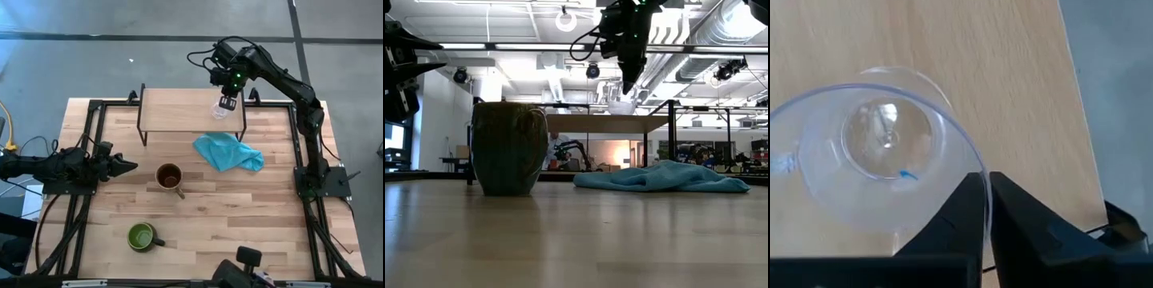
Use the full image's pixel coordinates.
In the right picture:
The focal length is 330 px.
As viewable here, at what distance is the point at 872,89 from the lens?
162 mm

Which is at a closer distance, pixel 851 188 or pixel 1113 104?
pixel 851 188

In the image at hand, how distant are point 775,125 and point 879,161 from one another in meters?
0.050

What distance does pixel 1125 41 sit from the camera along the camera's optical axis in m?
1.116

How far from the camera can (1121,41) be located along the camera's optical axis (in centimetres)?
111.4

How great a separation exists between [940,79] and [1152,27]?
1211 millimetres

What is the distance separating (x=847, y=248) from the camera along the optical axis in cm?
17.6

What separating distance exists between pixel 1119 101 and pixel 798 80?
1.176 meters

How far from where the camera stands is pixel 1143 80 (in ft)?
3.776

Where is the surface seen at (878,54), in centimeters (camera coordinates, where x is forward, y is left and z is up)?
(16.6, 4.2, 4.5)

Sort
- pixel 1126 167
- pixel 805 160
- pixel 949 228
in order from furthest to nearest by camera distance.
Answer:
pixel 1126 167, pixel 805 160, pixel 949 228

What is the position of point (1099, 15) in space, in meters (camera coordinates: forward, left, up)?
(1.087, -0.457, 0.425)

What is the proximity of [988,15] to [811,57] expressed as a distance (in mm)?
92

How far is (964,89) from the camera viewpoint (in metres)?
0.177

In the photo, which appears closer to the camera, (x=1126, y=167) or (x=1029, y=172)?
(x=1029, y=172)

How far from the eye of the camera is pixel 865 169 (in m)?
0.168

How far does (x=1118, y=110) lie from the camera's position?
3.793 ft
